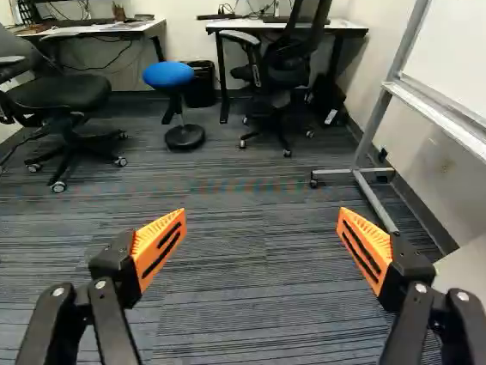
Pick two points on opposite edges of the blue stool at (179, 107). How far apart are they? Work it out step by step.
True span ≈ 61.1 cm
Edge pixels: (164, 62), (194, 148)
Span in pixels = √((194 - 164)² + (148 - 62)²) = 91 px
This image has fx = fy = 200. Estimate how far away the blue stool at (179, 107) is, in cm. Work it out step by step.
Depth = focal length × true span / span in pixels = 200 × 61.1 / 91 = 134.3 cm
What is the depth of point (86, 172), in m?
1.423
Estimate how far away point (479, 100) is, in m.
0.592
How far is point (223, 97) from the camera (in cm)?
210.8
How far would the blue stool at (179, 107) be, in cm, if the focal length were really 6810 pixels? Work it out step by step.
Depth = focal length × true span / span in pixels = 6810 × 61.1 / 91 = 4572.4 cm
